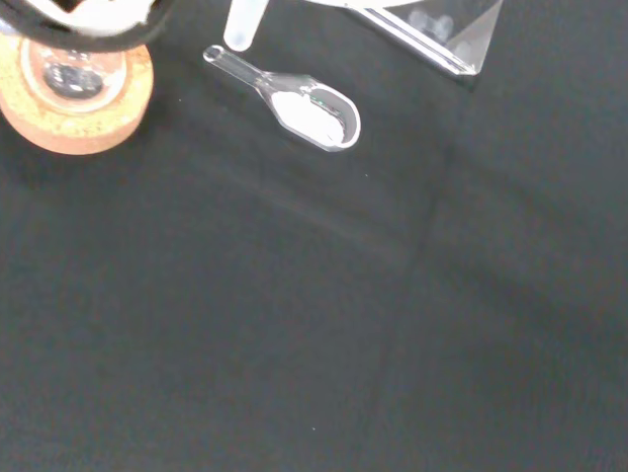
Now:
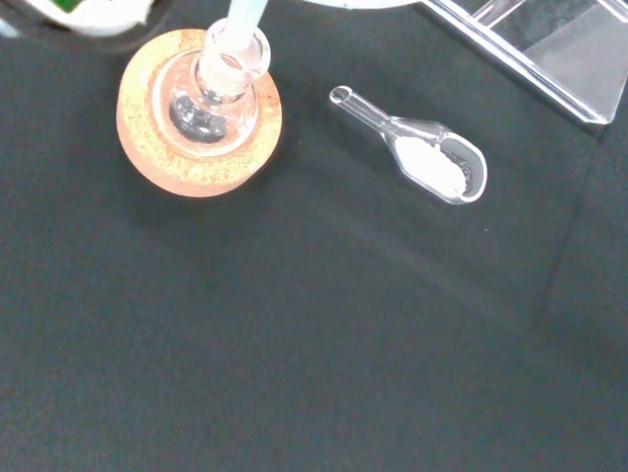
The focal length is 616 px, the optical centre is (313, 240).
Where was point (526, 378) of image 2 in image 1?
[413, 307]
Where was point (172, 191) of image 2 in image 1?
[51, 150]
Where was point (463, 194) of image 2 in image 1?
[341, 142]
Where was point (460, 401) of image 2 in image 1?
[351, 331]
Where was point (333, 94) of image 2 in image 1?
[206, 54]
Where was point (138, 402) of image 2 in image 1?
[31, 348]
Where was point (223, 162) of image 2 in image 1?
[96, 116]
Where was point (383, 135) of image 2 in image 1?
[259, 90]
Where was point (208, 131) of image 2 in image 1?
[80, 88]
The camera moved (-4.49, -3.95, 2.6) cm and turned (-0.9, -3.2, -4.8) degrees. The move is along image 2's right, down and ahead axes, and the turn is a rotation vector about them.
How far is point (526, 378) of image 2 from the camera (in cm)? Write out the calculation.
Same point in image 1: (413, 307)
Lens distortion: small
Without the rotation = (413, 307) rotated by (0.9, 3.2, 4.8) degrees = (443, 308)
Shift in x = 443 − 526 = -83 px
Pixels from centre = 443 − 313 = 130 px
Depth = (focal length × move right − pixels from centre × move ahead) / shift = (616 × (-4.49) − 130 × 2.6) / (-83) = (-2765.84 − 338) / (-83) = -3103.84 / (-83) = 37.4 cm
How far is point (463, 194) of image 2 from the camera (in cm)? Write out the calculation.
Same point in image 1: (341, 142)
Lens distortion: small
Without the rotation = (341, 142) rotated by (0.9, 3.2, 4.8) degrees = (384, 136)
Shift in x = 384 − 463 = -79 px
Pixels from centre = 384 − 313 = 71 px
Depth = (focal length × move right − pixels from centre × move ahead) / shift = (616 × (-4.49) − 71 × 2.6) / (-79) = (-2765.84 − 184.6) / (-79) = -2950.44 / (-79) = 37.3 cm
